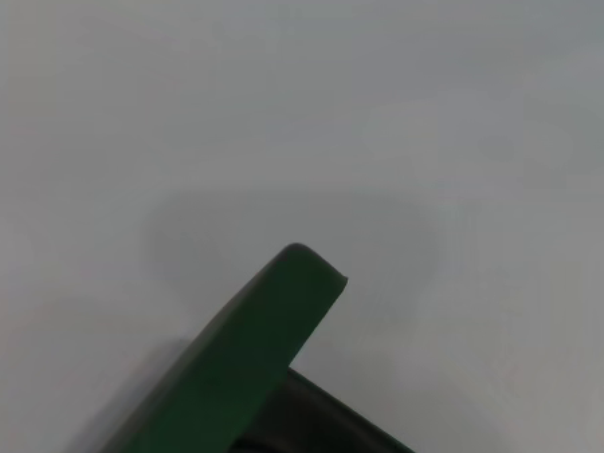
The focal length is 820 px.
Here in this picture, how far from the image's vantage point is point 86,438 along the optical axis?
229mm

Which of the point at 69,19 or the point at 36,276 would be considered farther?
the point at 69,19

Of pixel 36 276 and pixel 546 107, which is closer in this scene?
pixel 36 276

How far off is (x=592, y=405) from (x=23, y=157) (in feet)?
0.675

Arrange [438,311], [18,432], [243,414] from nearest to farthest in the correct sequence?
[243,414] → [18,432] → [438,311]

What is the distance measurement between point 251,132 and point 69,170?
0.069m

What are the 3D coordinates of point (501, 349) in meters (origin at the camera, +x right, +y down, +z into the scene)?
(0.065, 0.041, 0.274)

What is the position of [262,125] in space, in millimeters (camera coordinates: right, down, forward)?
(-15, -38, 308)

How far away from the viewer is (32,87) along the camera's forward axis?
29.6 centimetres

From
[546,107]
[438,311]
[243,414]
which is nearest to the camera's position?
[243,414]

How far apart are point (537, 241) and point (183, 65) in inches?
5.86

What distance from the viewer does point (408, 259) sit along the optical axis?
0.941 feet

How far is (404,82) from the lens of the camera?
336 millimetres

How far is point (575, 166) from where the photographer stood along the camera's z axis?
32.8 cm

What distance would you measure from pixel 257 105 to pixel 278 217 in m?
0.052

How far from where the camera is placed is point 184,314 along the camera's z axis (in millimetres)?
257

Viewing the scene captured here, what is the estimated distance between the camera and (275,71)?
0.325 meters

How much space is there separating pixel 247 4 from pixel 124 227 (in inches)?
4.88

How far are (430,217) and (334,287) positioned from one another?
0.403 ft

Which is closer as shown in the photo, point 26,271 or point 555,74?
point 26,271

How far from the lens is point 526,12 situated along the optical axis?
0.376m

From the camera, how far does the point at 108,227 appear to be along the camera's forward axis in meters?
0.269

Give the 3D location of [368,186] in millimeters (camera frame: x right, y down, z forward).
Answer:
(24, -15, 301)
